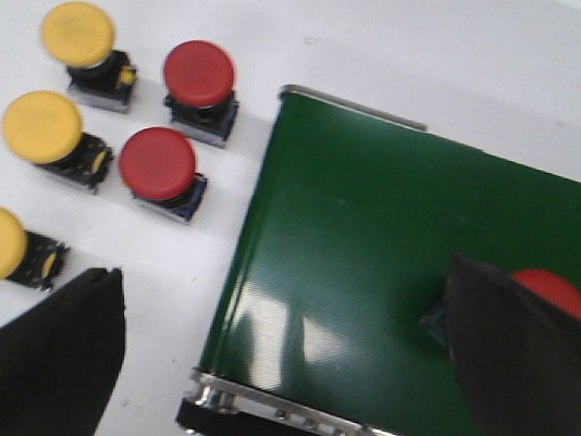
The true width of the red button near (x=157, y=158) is 0.04 metres.
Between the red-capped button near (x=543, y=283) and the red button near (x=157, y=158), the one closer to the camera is the red-capped button.
